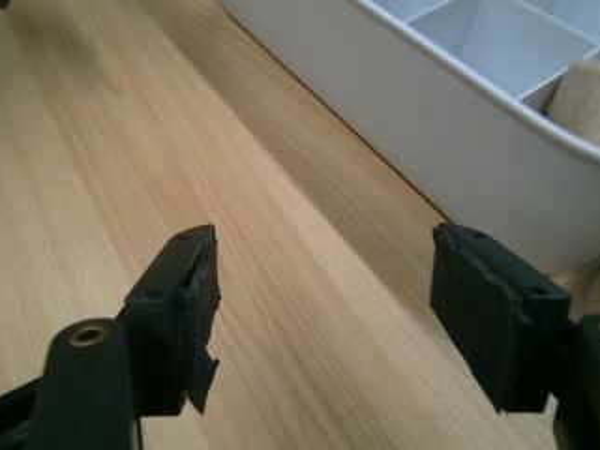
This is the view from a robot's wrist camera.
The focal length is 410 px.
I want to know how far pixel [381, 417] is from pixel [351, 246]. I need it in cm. Around 7.3cm.
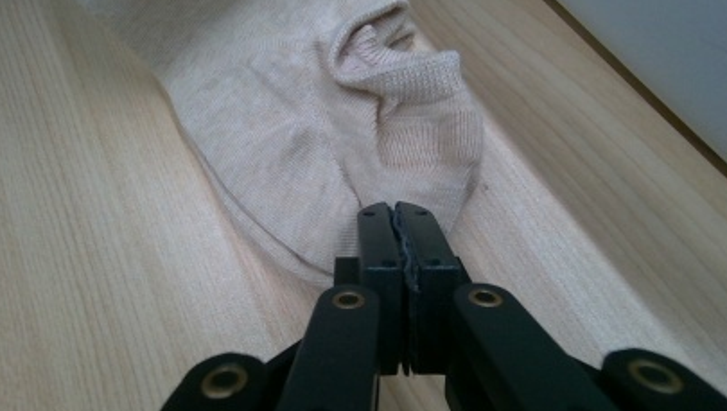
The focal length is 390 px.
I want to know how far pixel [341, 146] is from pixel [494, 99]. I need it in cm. Around 5.8cm.
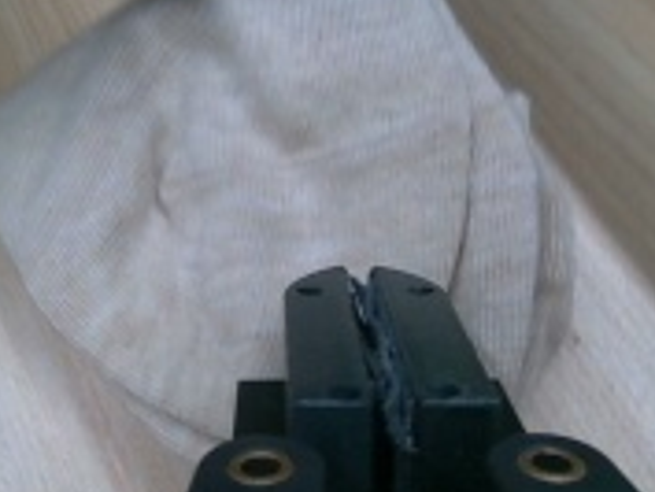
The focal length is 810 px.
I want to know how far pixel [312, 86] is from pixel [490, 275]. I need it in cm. Around 3.2cm.
